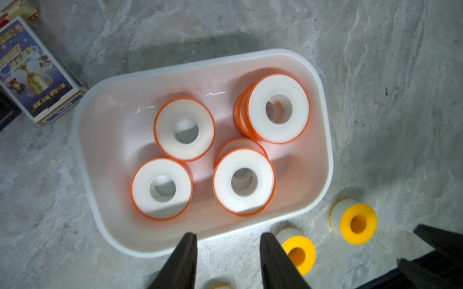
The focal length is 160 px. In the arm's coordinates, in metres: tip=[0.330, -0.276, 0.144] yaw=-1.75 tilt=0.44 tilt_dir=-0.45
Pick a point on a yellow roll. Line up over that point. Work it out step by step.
Yellow roll: at (352, 217)
Where the gripper would land: (219, 192)
Gap right in the picture ≈ 0.194 m
Gap up in the picture ≈ -0.051 m
Picture right, in the arm's axes = (cos(yaw), sin(yaw)) = (cos(-1.75), sin(-1.75)) = (-0.178, -0.984)
Picture up, in the arm's axes = (-sin(yaw), cos(yaw)) = (0.984, -0.178)
Move = gap right × picture right + gap up × picture up = 0.194 × (-0.178, -0.984) + (-0.051) × (0.984, -0.178) = (-0.085, -0.182) m
Goal = tip + move = (0.330, -0.276) + (-0.085, -0.182) = (0.245, -0.458) m
Distance to move = √((-0.085)² + (-0.182)²) = 0.201 m
Lined up already (within 0.02 m)? 0.201 ≥ 0.02, so no
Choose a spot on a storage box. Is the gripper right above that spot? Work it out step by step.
Storage box: at (44, 89)
Where the gripper would land: (219, 192)
Gap right in the picture ≈ -0.194 m
Gap up in the picture ≈ 0.108 m
Picture right, in the arm's axes = (cos(yaw), sin(yaw)) = (cos(-1.75), sin(-1.75)) = (-0.178, -0.984)
Picture up, in the arm's axes = (-sin(yaw), cos(yaw)) = (0.984, -0.178)
Move = gap right × picture right + gap up × picture up = -0.194 × (-0.178, -0.984) + 0.108 × (0.984, -0.178) = (0.141, 0.172) m
Goal = tip + move = (0.330, -0.276) + (0.141, 0.172) = (0.471, -0.104) m
Distance to move = √(0.141² + 0.172²) = 0.222 m
Lined up (within 0.02 m)? 0.222 ≥ 0.02, so no
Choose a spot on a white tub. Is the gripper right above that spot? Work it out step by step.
White tub: at (113, 139)
Where the gripper would land: (219, 192)
Gap right in the picture ≈ -0.125 m
Gap up in the picture ≈ 0.056 m
Picture right, in the arm's axes = (cos(yaw), sin(yaw)) = (cos(-1.75), sin(-1.75)) = (-0.178, -0.984)
Picture up, in the arm's axes = (-sin(yaw), cos(yaw)) = (0.984, -0.178)
Move = gap right × picture right + gap up × picture up = -0.125 × (-0.178, -0.984) + 0.056 × (0.984, -0.178) = (0.077, 0.113) m
Goal = tip + move = (0.330, -0.276) + (0.077, 0.113) = (0.407, -0.163) m
Distance to move = √(0.077² + 0.113²) = 0.137 m
Lined up (within 0.02 m)? 0.137 ≥ 0.02, so no
